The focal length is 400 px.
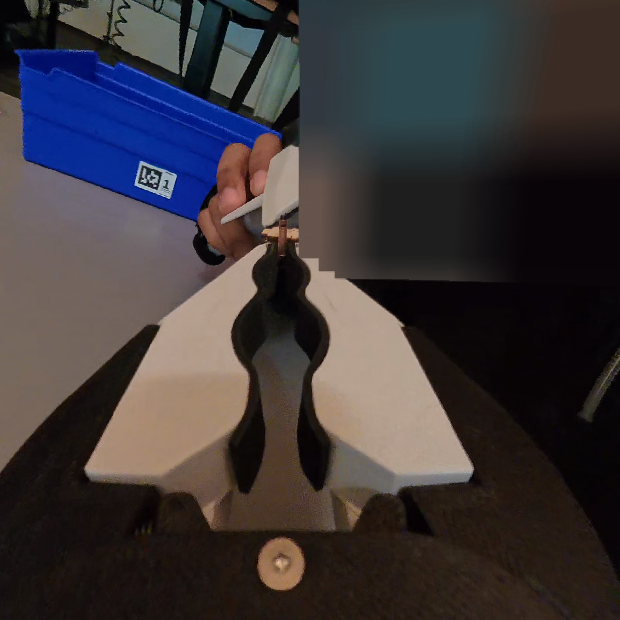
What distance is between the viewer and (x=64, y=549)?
55 millimetres

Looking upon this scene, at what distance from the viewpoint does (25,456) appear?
65 mm

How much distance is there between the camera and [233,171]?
229mm

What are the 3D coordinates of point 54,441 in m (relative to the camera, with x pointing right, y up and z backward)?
(-0.045, -0.023, -0.068)

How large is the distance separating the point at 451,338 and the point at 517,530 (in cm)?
29.1

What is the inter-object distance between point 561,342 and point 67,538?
281 mm

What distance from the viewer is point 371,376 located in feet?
0.277

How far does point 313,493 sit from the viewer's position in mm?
234

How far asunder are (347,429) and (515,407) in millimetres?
257

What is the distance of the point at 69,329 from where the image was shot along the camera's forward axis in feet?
0.811

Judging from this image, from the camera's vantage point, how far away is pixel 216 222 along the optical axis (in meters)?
0.252

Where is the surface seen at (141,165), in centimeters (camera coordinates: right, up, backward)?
(-18.2, 15.6, -41.2)

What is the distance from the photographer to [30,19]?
346.7cm

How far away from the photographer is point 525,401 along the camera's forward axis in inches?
11.10

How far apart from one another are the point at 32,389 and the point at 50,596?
0.196m

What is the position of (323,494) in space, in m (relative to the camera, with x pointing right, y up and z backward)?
(0.007, -0.105, -0.236)

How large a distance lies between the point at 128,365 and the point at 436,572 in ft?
0.216
